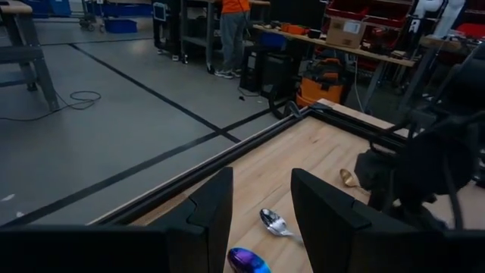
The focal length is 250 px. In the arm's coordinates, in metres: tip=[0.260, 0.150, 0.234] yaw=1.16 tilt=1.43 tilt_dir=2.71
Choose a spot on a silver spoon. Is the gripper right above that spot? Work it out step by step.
Silver spoon: at (274, 222)
Spot straight below the gripper: below the picture
Offset right in the picture ≈ 0.067 m
Offset up in the picture ≈ 0.184 m
Picture right, in the arm's axes = (cos(yaw), sin(yaw)) = (cos(1.16), sin(1.16)) = (0.399, 0.917)
Picture up, in the arm's axes = (-sin(yaw), cos(yaw)) = (-0.917, 0.399)
Move = offset right × picture right + offset up × picture up = 0.067 × (0.399, 0.917) + 0.184 × (-0.917, 0.399) = (-0.142, 0.135) m
Target = tip + move = (0.260, 0.150) + (-0.142, 0.135) = (0.118, 0.285) m
Distance to move = √((-0.142)² + 0.135²) = 0.196 m
Lined up (within 0.02 m)? 0.196 ≥ 0.02, so no
